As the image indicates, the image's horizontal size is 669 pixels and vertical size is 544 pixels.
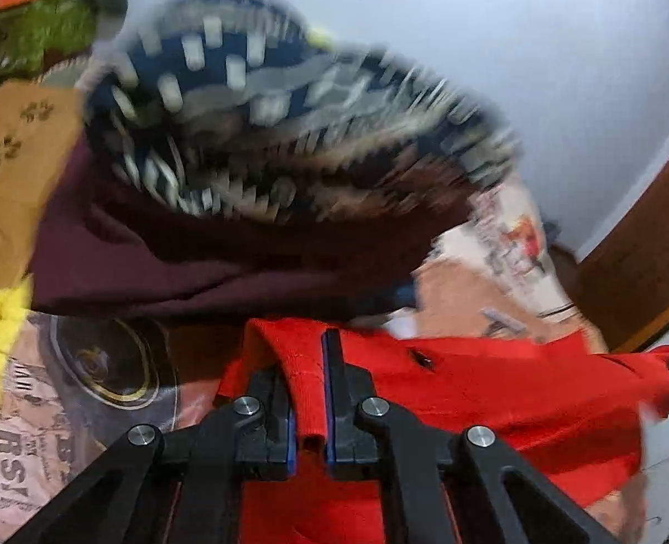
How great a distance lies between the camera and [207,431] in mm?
67

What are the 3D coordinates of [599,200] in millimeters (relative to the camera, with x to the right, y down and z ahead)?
(1652, -413, 1603)

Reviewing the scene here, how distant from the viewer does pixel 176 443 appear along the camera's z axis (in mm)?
65

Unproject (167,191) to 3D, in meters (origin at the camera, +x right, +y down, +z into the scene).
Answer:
(-0.062, -0.030, 0.114)

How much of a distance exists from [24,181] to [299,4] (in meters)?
1.108

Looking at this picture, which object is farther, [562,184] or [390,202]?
[562,184]

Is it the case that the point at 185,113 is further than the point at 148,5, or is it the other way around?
the point at 148,5

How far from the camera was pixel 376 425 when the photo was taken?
0.073 m

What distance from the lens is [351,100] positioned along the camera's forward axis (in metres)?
0.112

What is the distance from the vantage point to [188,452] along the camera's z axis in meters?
0.063

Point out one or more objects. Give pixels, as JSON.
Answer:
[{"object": "red jacket", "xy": [506, 396]}]

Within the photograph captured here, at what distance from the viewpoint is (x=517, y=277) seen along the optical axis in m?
0.499

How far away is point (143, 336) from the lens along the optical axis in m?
0.214

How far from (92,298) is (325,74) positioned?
0.123 metres

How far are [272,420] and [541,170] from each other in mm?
1886

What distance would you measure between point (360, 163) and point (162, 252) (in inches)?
3.48

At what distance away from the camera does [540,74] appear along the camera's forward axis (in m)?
1.109

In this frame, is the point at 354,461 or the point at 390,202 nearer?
the point at 354,461
